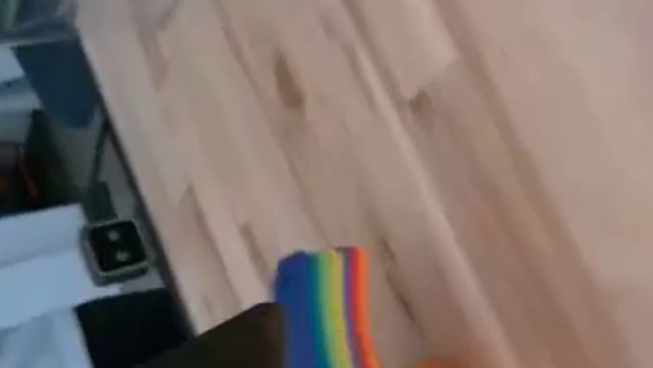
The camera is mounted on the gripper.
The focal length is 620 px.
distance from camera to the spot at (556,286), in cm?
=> Somewhere near 22.2 centimetres.
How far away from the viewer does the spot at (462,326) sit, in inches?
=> 10.5 inches.
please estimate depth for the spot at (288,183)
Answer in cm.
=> Roughly 36.2 centimetres.
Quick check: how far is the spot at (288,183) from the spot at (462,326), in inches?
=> Around 5.5 inches, point to point.
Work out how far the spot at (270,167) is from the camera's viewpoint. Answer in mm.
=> It's 375 millimetres away.
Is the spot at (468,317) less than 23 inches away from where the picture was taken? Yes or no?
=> yes
